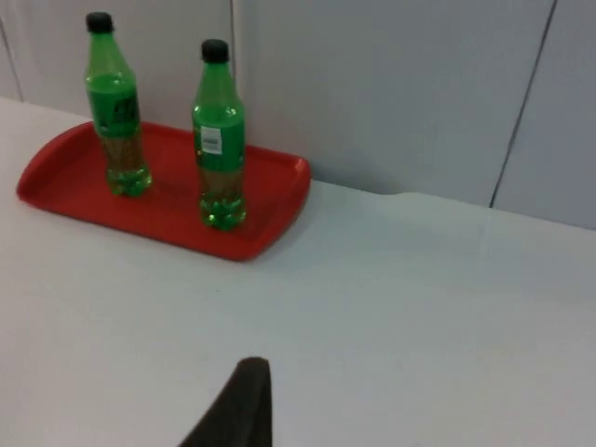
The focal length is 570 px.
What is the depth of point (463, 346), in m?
0.619
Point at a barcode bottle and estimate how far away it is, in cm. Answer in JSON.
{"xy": [219, 140], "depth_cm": 67.0}
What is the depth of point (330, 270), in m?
0.704
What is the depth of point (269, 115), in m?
0.848
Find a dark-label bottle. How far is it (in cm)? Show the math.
Position in the image: (114, 112)
Endpoints: (90, 108), (137, 100)
Span in the image = √((137 − 90)² + (108 − 100)²) = 48 px
Actual span ≈ 5.8 cm
Depth = focal length × actual span / span in the image = 570 × 5.8 / 48 = 68.9 cm
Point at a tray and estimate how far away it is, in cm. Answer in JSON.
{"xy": [168, 214], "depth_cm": 76.7}
